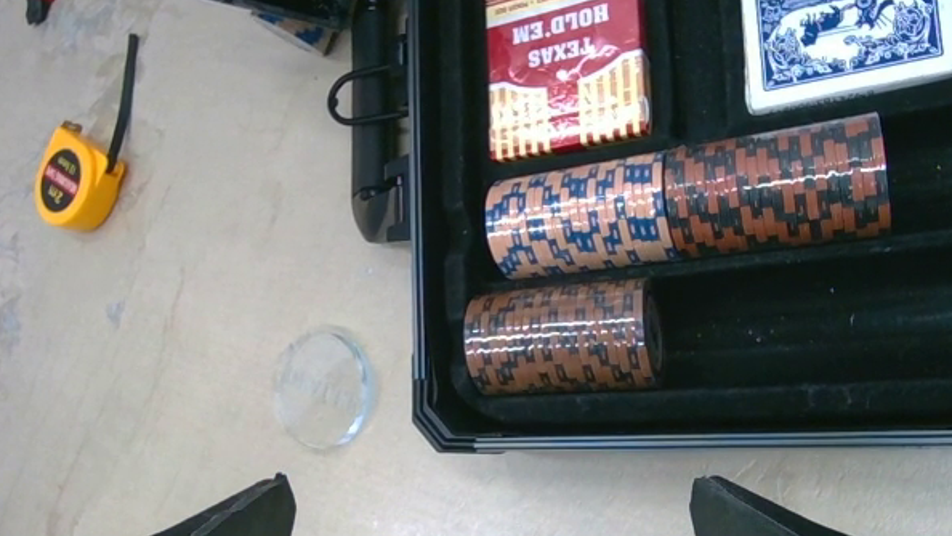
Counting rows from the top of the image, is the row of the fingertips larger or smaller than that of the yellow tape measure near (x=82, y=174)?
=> larger
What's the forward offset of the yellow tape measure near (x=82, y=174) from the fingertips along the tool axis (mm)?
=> about 286 mm
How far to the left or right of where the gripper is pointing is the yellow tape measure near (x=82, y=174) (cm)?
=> 24.9 cm to the left
